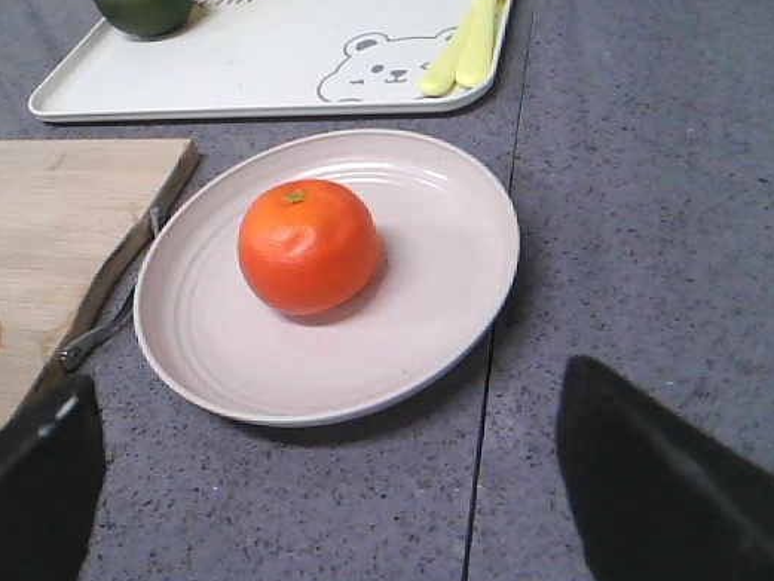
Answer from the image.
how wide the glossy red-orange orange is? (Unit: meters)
0.067 m.
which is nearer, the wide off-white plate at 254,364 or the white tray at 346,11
The wide off-white plate.
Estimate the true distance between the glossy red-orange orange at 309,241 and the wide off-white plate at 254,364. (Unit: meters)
0.071 m.
